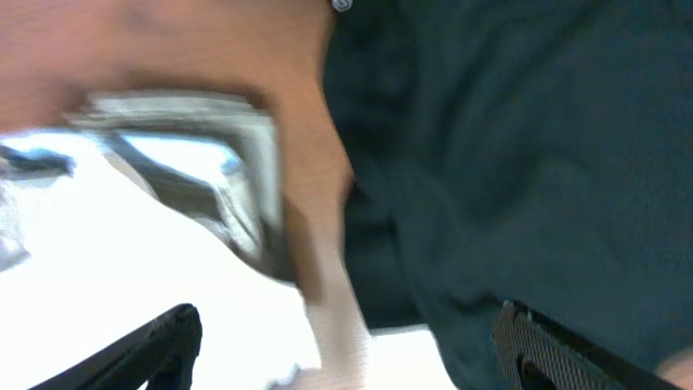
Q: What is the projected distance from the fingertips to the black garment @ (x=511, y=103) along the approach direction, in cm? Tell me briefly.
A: 26.8 centimetres along the approach axis.
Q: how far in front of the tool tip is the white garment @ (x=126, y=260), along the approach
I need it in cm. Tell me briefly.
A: About 13.5 centimetres along the axis.
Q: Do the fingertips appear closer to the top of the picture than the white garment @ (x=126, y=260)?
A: No.
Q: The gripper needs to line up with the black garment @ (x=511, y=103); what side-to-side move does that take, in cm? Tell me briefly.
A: Something like 15.5 centimetres right.
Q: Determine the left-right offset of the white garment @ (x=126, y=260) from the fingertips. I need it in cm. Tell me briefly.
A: About 16.2 centimetres left, I think.
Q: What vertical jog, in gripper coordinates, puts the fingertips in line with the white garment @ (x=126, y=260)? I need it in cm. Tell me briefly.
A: Move 8.2 centimetres down.
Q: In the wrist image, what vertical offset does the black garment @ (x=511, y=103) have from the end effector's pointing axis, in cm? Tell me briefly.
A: Estimate: 0.4 centimetres up.
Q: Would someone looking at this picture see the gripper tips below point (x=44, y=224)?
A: Yes.
